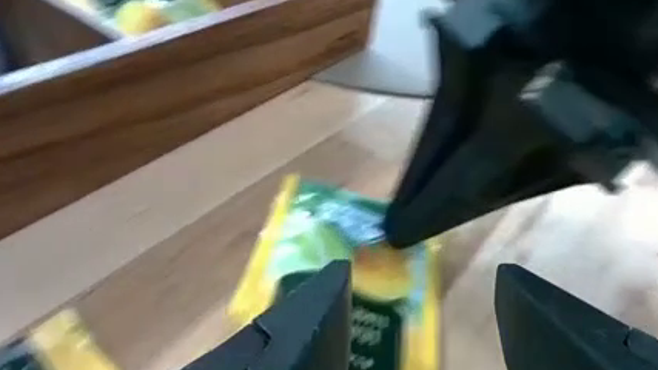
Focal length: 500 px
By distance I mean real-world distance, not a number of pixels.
The direct distance between pixel (x=643, y=43) and pixel (x=527, y=273) works out to 70 mm.
The vector from pixel (x=594, y=100) to pixel (x=65, y=363) has a length of 159 mm.
Pixel (x=527, y=273) has a depth from the camera of 93 mm.
The distance of pixel (x=359, y=207) from pixel (x=406, y=26) is about 204 mm.
The camera sees pixel (x=594, y=100) at a depth of 125 mm.
